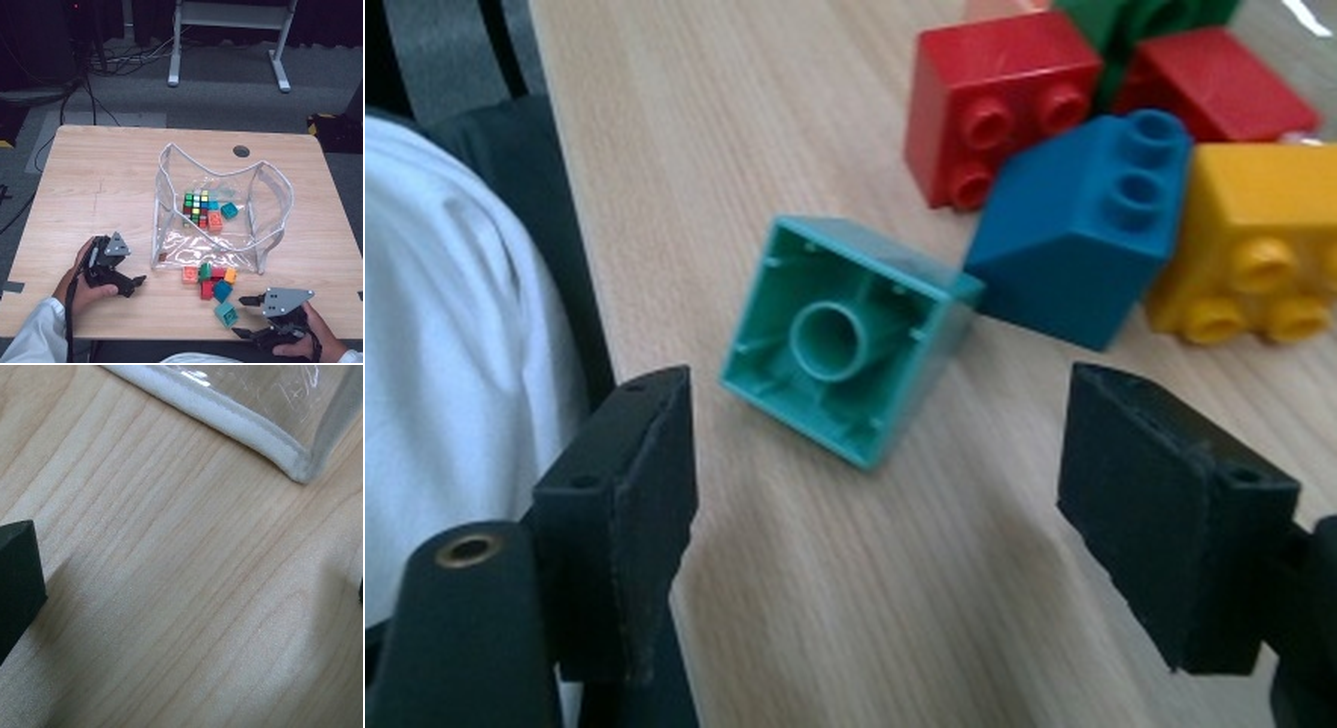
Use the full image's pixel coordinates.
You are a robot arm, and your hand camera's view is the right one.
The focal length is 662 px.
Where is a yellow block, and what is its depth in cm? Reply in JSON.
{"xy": [1290, 231], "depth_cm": 10.6}
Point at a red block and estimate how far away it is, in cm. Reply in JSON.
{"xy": [991, 101], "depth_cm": 12.5}
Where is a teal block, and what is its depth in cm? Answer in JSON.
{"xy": [849, 337], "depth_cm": 11.4}
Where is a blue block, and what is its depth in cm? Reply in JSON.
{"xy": [1083, 229], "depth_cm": 10.9}
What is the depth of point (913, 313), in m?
0.113
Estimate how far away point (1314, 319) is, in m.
0.121
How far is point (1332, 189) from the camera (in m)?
0.108
